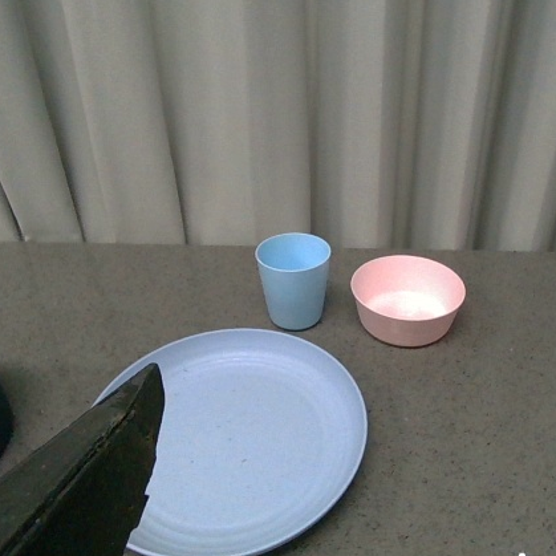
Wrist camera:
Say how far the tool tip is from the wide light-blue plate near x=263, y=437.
Approximately 0.357 meters
